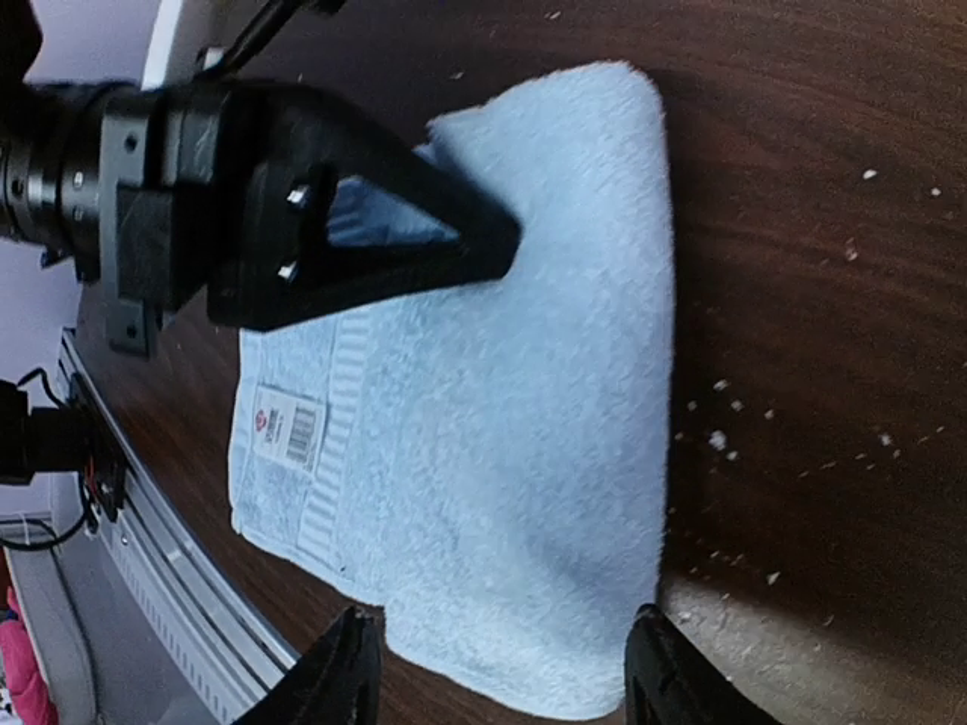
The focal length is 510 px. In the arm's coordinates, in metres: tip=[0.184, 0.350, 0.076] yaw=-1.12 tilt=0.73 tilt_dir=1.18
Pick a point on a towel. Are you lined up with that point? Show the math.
Towel: pixel (447, 452)
Going straight down, the gripper lands at: (572, 581)
Offset right in the picture: about -0.040 m
Offset up in the picture: about 0.034 m
Picture right, in the arm's axes = (cos(yaw), sin(yaw)) = (cos(-1.12), sin(-1.12)) = (0.436, -0.900)
Picture up, in the arm's axes = (-sin(yaw), cos(yaw)) = (0.900, 0.436)
Move = offset right * picture right + offset up * picture up = -0.040 * (0.436, -0.900) + 0.034 * (0.900, 0.436) = (0.013, 0.051) m
Target = tip + move = (0.184, 0.350) + (0.013, 0.051) = (0.197, 0.401) m
Length of the move = sqrt(0.013^2 + 0.051^2) = 0.053 m
Lined up (within 0.02 m)? 0.053 >= 0.02, so no
